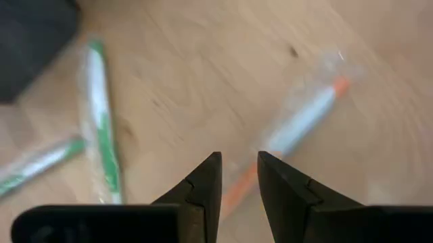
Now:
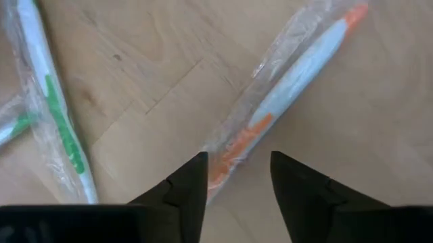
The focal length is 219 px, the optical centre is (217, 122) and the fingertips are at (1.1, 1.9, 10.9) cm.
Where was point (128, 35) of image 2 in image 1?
[165, 88]
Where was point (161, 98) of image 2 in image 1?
[185, 136]
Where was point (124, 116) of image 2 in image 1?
[154, 148]
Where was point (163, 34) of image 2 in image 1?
[191, 89]
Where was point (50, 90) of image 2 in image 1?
[102, 124]
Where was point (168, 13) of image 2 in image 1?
[196, 75]
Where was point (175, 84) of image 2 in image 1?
[197, 127]
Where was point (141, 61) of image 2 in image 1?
[172, 107]
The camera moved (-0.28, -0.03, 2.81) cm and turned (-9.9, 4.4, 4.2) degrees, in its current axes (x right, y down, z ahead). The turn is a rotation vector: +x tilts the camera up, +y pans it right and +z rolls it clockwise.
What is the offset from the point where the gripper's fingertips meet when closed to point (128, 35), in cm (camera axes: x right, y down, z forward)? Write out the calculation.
Match in image 1: (165, 88)
Lens distortion: small
With the camera's turn undone = (165, 88) rotated by (9.9, -4.4, -4.2) degrees = (140, 51)
Disparity in y = 51 - 35 = 16 px
Pixels from centre = 51 - 122 = -71 px
Depth = (focal length × move down - pixels from centre × move ahead) / disparity = (219 × (-0.03) - (-71) × 2.81) / 16 = (-6.57 - (-199.51)) / 16 = 192.94 / 16 = 12.1 cm
Right of the camera = (x - centre x) × depth / focal length = (128 - 217) × 12.1 / 219 = -4.9 cm
Down from the camera = (y - centre y) × depth / focal length = (35 - 122) × 12.1 / 219 = -4.8 cm
From the fingertips = (right, down, depth) - fingertips = (-4.9, -4.8, 12.1) - (1.1, 1.9, 10.9) = (-6.0, -6.7, 1.2) cm
Is that point where the fingertips would close? no
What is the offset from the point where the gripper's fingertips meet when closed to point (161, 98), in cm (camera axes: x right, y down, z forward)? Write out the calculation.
Match in image 1: (185, 136)
Lens distortion: small
With the camera's turn undone = (185, 136) rotated by (9.9, -4.4, -4.2) degrees = (167, 101)
Disparity in x = 167 - 161 = 6 px, too small to triangulate
Estimated depth ≈ 12.4 cm
Right of the camera = (x - centre x) × depth / focal length = (161 - 217) × 12.4 / 219 = -3.2 cm
Down from the camera = (y - centre y) × depth / focal length = (98 - 122) × 12.4 / 219 = -1.4 cm
From the fingertips = (right, down, depth) - fingertips = (-3.2, -1.4, 12.4) - (1.1, 1.9, 10.9) = (-4.3, -3.3, 1.5) cm
Is that point where the fingertips would close? no
